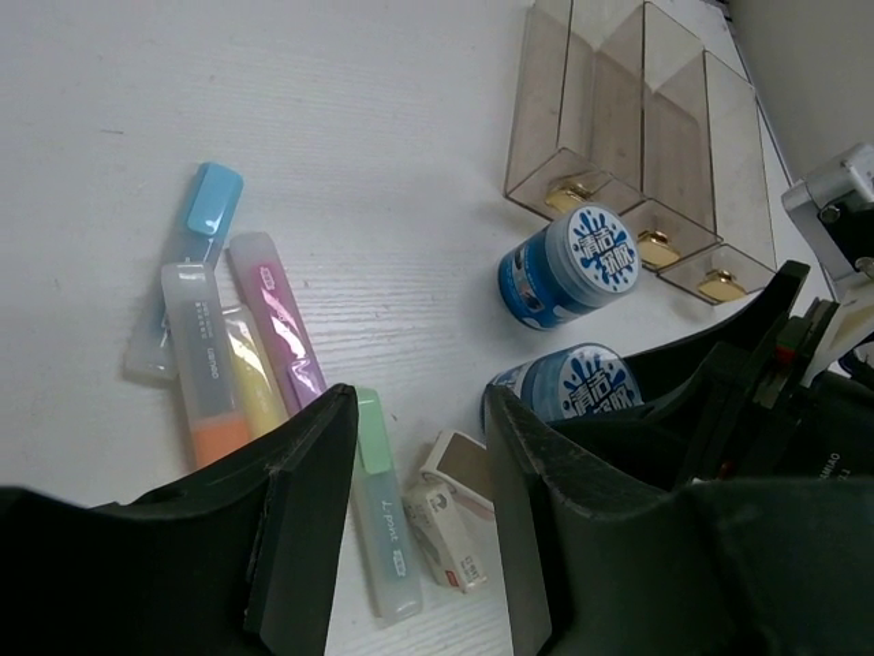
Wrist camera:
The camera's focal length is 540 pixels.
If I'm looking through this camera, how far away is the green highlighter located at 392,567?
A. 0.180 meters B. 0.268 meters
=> B
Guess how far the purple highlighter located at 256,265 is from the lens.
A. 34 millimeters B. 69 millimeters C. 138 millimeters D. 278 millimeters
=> D
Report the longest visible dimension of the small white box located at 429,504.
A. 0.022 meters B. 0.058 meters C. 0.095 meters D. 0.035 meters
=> B
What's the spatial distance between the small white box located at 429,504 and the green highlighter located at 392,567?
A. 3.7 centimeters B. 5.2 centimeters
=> A
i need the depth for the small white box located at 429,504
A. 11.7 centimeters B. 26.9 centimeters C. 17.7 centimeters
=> B
